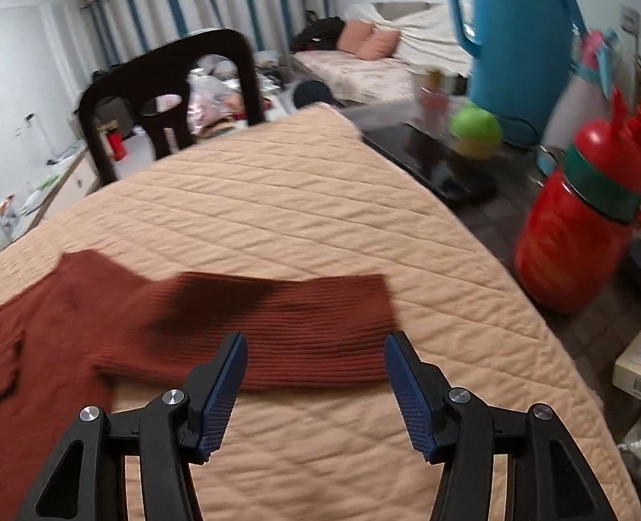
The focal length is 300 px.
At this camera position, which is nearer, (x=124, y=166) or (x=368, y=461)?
(x=368, y=461)

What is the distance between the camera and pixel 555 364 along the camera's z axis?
5.21 inches

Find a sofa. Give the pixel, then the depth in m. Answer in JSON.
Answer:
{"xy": [362, 66], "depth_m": 1.800}

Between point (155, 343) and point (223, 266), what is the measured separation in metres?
0.08

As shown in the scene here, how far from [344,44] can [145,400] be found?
10.021 feet

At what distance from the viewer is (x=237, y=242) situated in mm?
243

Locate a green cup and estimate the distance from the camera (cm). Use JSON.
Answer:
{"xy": [474, 130], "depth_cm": 26.2}

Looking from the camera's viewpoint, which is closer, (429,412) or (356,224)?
(429,412)

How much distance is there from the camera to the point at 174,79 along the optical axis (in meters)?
0.42

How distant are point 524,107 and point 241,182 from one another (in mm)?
352

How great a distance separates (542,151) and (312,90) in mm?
1250

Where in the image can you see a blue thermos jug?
[511, 33]

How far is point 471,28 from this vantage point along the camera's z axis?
260 mm

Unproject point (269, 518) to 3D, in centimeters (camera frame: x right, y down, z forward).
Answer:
(-2.5, 13.0, 10.8)

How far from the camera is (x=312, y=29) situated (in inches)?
97.86

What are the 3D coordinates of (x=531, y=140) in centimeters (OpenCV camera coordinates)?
(26.7, -15.1, 28.6)

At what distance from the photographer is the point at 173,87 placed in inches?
17.07

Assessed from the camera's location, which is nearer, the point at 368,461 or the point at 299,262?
the point at 368,461

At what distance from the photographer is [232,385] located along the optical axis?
0.09 m

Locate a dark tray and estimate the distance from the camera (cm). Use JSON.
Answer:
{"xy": [433, 164], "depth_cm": 28.1}

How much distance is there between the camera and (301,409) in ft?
0.49

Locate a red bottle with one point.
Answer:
[579,232]
